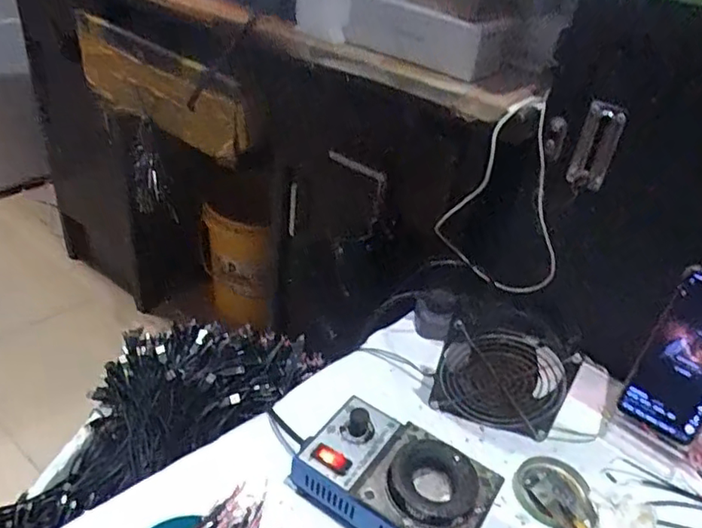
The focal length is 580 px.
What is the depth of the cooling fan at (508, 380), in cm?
54.7
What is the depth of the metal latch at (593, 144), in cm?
58.4
